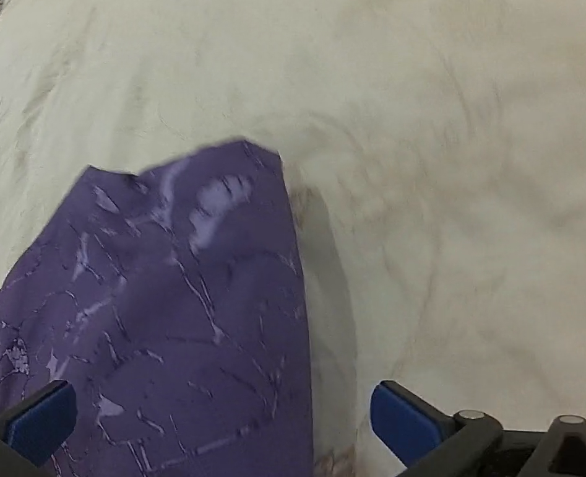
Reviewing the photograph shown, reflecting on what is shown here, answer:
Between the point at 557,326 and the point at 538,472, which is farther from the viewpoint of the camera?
the point at 557,326

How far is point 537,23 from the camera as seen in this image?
19.8 cm

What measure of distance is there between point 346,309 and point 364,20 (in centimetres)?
18.3

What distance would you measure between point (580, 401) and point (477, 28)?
19.0cm

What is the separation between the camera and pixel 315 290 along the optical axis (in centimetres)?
21.6

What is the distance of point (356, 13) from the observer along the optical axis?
273mm

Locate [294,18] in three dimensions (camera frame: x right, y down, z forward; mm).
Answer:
(6, -160, 307)

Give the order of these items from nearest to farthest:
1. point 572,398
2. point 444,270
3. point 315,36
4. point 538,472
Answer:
point 538,472 < point 572,398 < point 444,270 < point 315,36

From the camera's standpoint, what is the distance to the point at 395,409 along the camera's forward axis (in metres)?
0.11

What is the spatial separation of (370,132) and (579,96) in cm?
11.1

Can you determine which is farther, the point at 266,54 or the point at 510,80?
the point at 266,54

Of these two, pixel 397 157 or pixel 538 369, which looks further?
pixel 397 157

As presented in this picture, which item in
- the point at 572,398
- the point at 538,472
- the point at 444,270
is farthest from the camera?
the point at 444,270

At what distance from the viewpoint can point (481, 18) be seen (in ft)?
0.72

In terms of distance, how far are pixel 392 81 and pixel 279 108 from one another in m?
0.07

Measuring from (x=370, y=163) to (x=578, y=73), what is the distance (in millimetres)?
117

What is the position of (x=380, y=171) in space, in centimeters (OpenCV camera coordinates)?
(4.4, -3.3, 22.4)

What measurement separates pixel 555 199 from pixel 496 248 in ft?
0.11

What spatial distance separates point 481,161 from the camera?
193 millimetres

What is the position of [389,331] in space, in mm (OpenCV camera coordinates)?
(41, 38, 188)

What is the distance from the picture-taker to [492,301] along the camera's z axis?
6.27 inches

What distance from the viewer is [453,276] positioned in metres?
0.18

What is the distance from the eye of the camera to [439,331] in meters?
0.17
